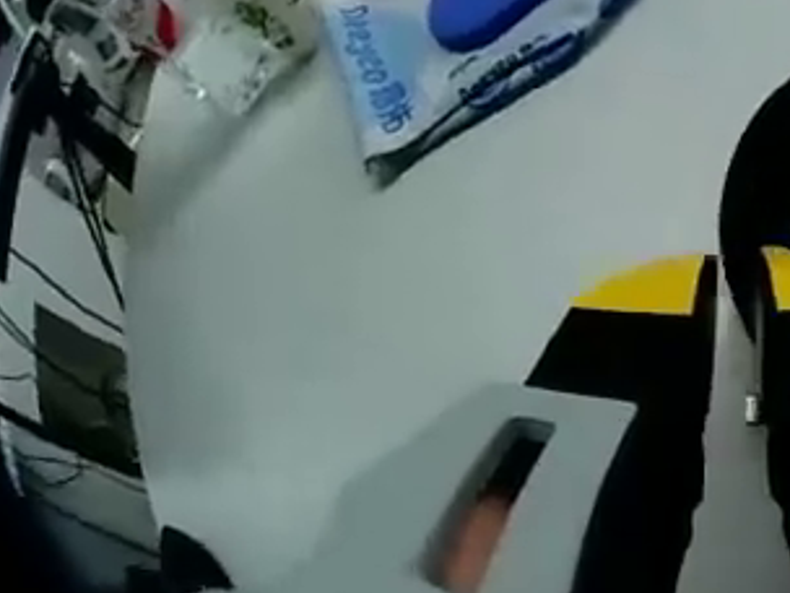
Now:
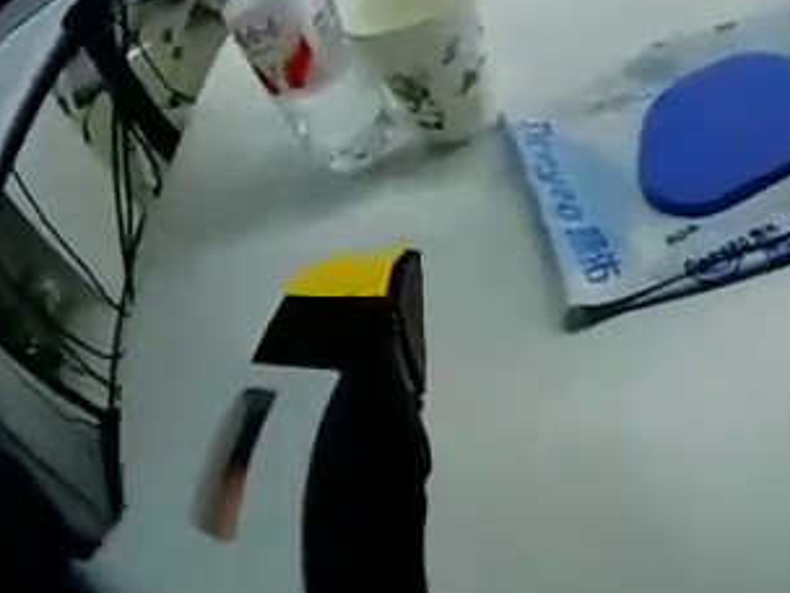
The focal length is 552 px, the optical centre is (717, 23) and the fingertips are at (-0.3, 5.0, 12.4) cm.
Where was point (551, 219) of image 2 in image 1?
[354, 86]
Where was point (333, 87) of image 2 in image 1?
[198, 36]
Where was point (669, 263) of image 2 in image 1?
[450, 97]
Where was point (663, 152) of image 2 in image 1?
out of view
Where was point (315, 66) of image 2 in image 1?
[178, 22]
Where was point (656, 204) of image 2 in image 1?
[445, 45]
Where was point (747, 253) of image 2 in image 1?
[516, 69]
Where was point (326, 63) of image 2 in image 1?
[185, 17]
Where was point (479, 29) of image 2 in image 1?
out of view
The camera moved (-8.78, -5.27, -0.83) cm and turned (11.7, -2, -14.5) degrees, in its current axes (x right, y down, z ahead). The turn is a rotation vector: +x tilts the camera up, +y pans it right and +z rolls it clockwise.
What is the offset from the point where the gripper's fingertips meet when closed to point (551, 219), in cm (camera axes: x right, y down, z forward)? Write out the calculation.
In image 1: (354, 86)
Lens distortion: too large to triangulate
Depth by eye ≈ 20.9 cm
Right of the camera ≈ -6.8 cm
Down from the camera ≈ 8.0 cm
Offset = (right, down, depth) - fingertips = (-6.8, 8.0, 20.9) - (-0.3, 5.0, 12.4) = (-6.5, 3.0, 8.5) cm
Would closing now pinch that exact spot? no
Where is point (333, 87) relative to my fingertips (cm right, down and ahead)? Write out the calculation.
In image 1: (198, 36)
Lens distortion: too large to triangulate
Depth by eye ≈ 21.9 cm
Right of the camera ≈ -18.6 cm
Down from the camera ≈ 3.1 cm
Offset = (right, down, depth) - fingertips = (-18.6, 3.1, 21.9) - (-0.3, 5.0, 12.4) = (-18.3, -1.9, 9.5) cm
Would closing now pinch that exact spot? no
